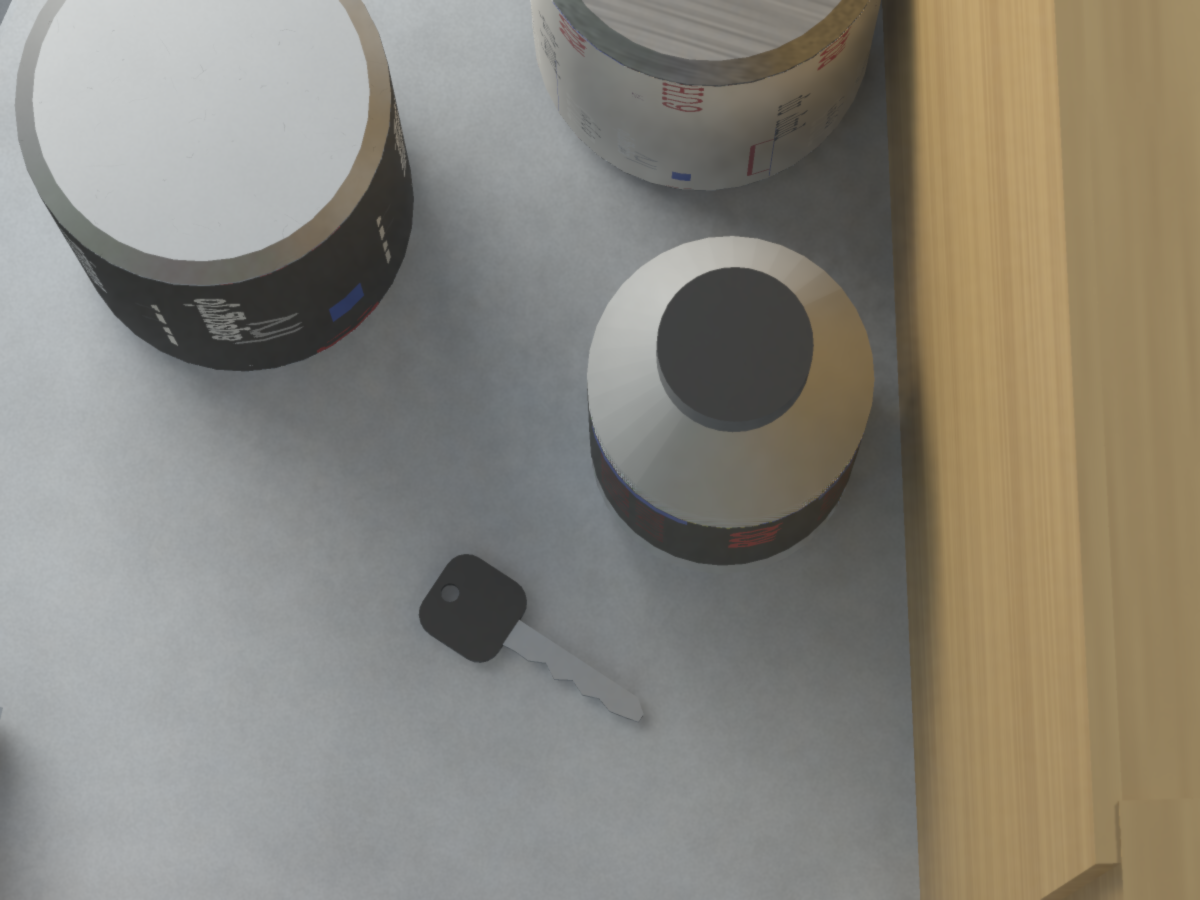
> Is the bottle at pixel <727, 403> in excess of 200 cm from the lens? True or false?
False.
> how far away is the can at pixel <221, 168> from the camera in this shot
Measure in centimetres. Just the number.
92.8
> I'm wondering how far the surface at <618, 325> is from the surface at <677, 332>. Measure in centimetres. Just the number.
3.4
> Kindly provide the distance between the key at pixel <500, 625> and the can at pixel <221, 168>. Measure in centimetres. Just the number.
14.2
